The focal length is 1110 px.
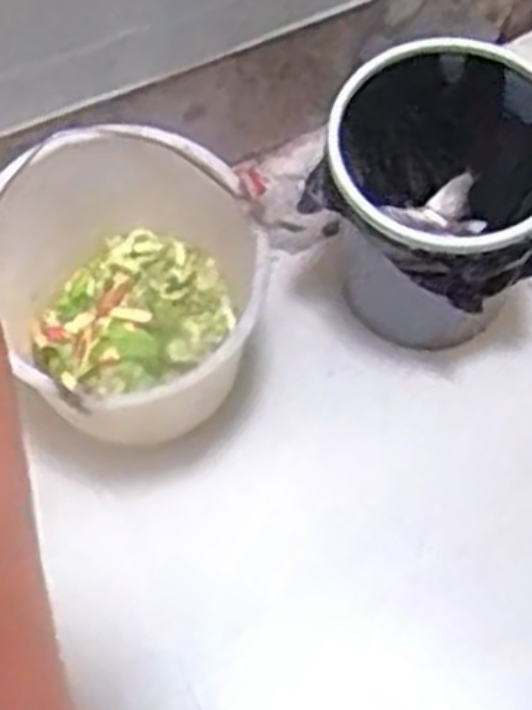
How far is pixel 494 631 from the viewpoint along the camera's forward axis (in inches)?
49.33

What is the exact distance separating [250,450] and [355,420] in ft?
0.432

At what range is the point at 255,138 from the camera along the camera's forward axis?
4.756ft

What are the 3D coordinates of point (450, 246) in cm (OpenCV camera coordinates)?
(18.2, -10.7, 107.9)

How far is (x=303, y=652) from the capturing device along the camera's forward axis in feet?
3.991

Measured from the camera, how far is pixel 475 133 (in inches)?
49.28

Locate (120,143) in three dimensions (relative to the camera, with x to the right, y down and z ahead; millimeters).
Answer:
(-163, -238, 1251)

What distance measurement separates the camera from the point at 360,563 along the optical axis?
1281mm

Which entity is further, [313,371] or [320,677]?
[313,371]

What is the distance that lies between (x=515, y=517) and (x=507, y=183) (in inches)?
15.51

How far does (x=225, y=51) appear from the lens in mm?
1283

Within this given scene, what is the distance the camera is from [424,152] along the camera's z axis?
4.350 feet

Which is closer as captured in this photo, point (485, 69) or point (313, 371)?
point (485, 69)

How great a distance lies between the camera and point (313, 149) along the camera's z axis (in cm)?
142.0

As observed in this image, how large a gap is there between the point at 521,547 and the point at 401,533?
0.460ft

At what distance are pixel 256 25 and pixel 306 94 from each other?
5.74 inches

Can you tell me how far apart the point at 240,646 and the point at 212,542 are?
11.7 centimetres

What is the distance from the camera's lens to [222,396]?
52.86 inches

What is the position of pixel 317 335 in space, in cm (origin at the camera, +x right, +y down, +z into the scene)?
(6.5, -2.5, 137.1)

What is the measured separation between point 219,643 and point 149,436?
10.28 inches

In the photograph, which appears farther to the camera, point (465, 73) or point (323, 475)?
point (323, 475)
